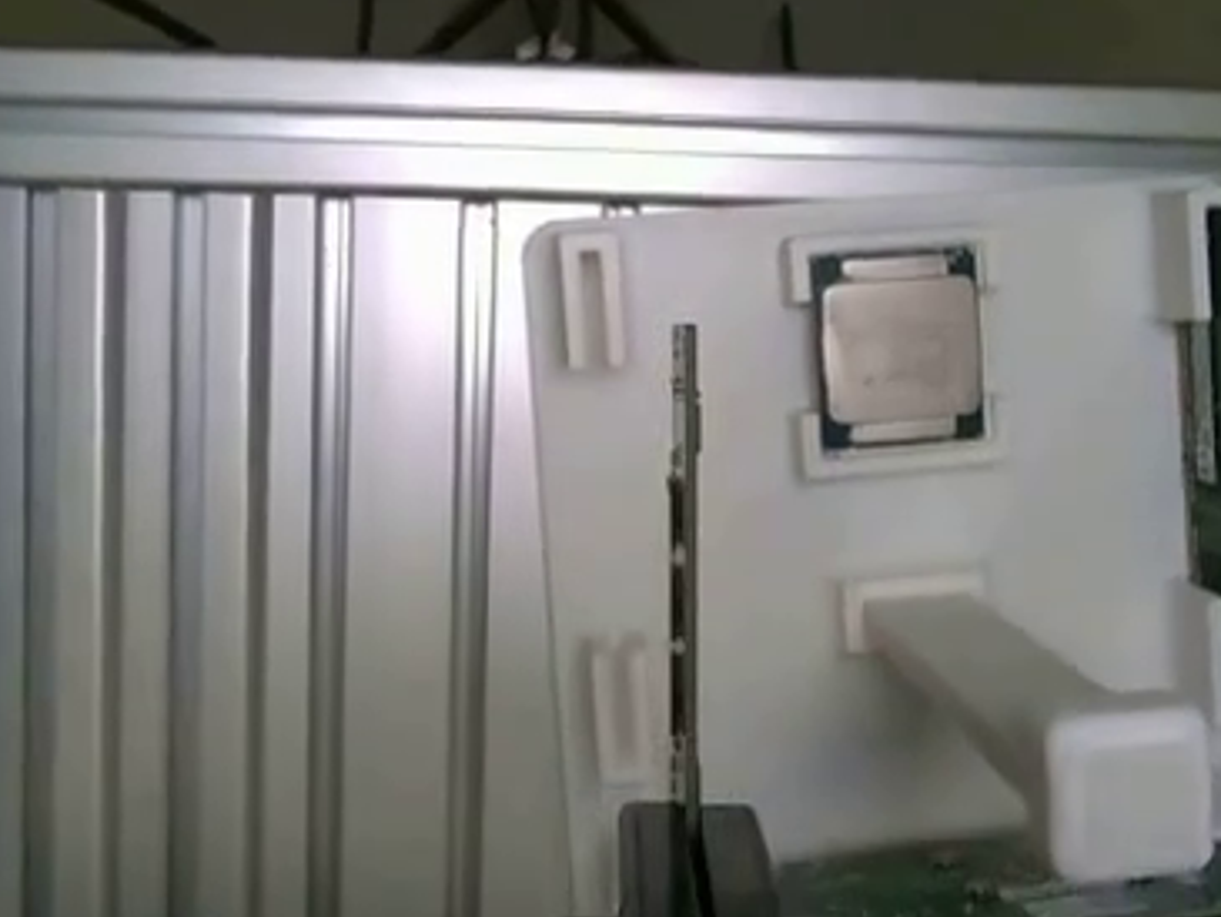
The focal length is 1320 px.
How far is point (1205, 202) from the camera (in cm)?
34.4
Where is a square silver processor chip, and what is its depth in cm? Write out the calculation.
Position in the image: (898, 316)
Opposite edges: (892, 257), (906, 443)
Size in the image = √((906 − 892)² + (443 − 257)²) = 187 px
Actual size ≈ 5.0 cm
Distance from the camera = focal length × actual size ÷ size in the image = 1320 × 5.0 ÷ 187 = 35.3 cm
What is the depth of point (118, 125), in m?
0.363
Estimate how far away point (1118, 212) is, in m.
0.367
